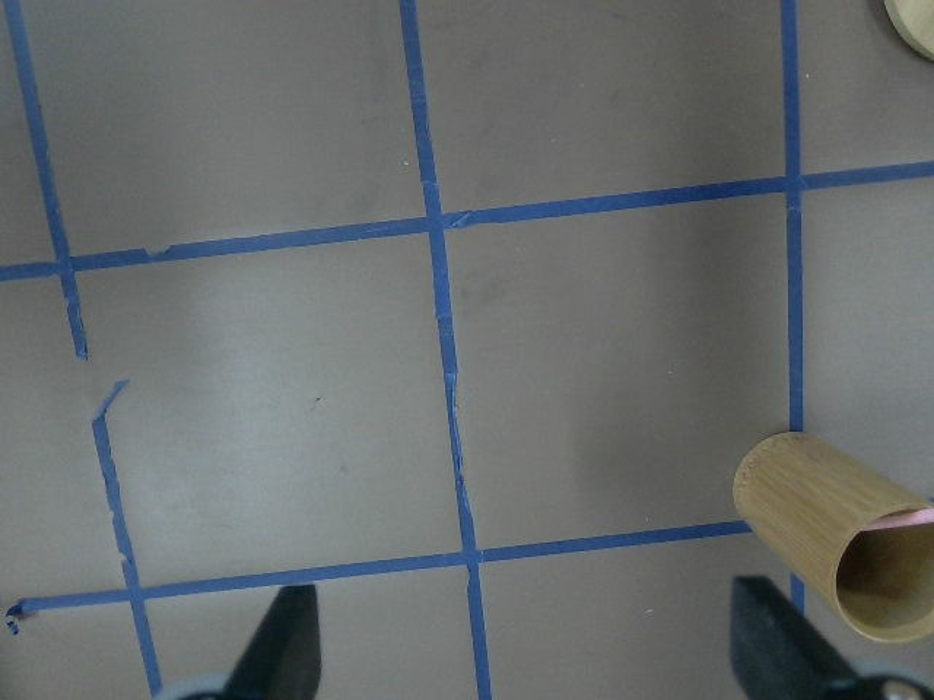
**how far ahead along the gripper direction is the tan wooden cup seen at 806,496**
9.4 in in the pointing direction.

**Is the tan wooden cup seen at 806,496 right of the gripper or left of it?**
Right, I think.

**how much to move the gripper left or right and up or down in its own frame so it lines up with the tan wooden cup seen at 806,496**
You'd move 7.4 in to the right and 2.2 in down.

